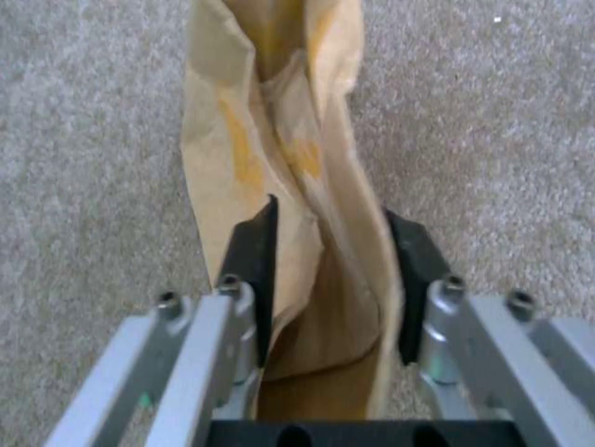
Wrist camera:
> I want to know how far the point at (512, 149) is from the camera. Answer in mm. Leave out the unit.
175
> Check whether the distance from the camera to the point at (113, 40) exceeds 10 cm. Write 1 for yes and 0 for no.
1
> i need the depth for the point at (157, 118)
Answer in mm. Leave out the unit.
200
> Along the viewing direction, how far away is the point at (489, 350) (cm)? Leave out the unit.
6
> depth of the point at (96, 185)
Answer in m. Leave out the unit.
0.19
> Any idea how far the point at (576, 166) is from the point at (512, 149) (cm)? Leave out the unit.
3
